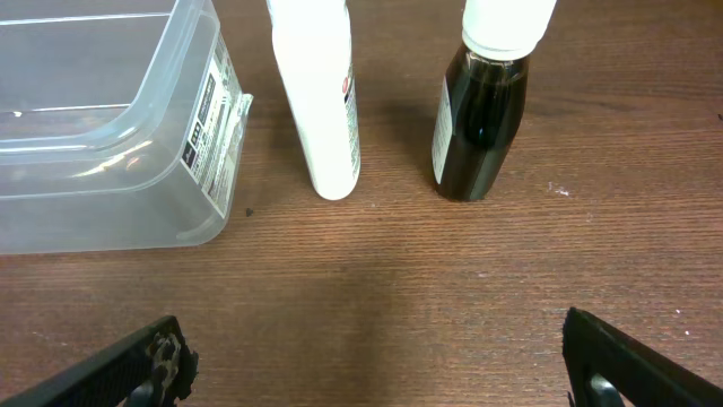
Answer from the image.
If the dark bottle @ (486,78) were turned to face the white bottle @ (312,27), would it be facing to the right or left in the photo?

Left

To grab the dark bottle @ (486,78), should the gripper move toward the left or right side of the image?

Right

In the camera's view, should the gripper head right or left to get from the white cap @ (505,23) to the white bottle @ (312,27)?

Left

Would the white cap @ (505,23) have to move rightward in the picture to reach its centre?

No

